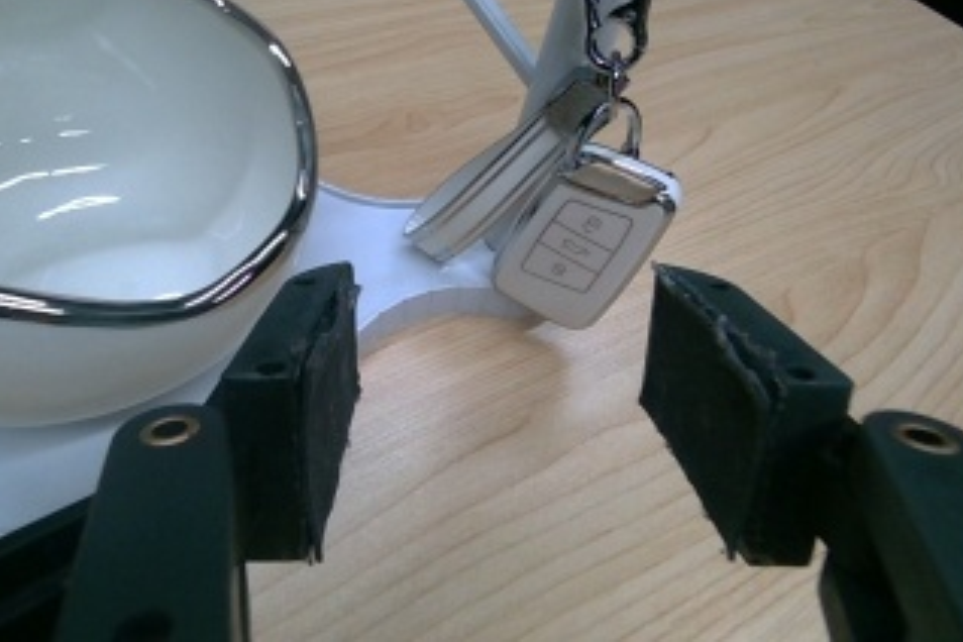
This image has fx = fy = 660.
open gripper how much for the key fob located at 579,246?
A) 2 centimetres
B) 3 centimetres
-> B)
